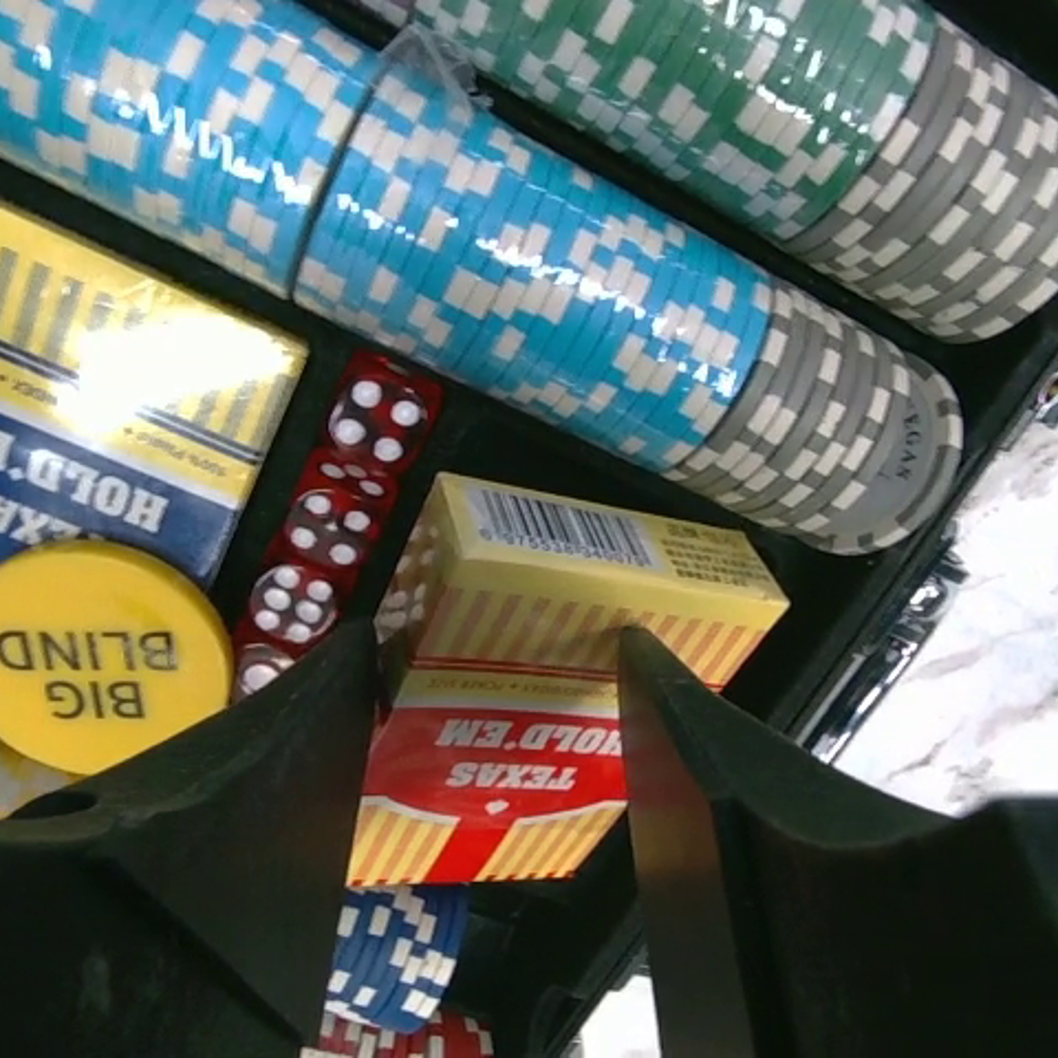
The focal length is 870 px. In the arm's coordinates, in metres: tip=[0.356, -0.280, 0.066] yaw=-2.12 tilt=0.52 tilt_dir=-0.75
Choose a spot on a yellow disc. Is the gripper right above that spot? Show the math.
Yellow disc: pixel (91, 651)
Where the gripper would land: (498, 648)
Gap right in the picture ≈ -0.074 m
Gap up in the picture ≈ -0.005 m
Picture right, in the arm's axes = (cos(yaw), sin(yaw)) = (cos(-2.12), sin(-2.12)) = (-0.522, -0.853)
Picture up, in the arm's axes = (-sin(yaw), cos(yaw)) = (0.853, -0.522)
Move = gap right × picture right + gap up × picture up = -0.074 × (-0.522, -0.853) + (-0.005) × (0.853, -0.522) = (0.034, 0.066) m
Goal = tip + move = (0.356, -0.280) + (0.034, 0.066) = (0.390, -0.214) m
Length of the move = √(0.034² + 0.066²) = 0.074 m
Lined up (within 0.02 m)? 0.074 ≥ 0.02, so no
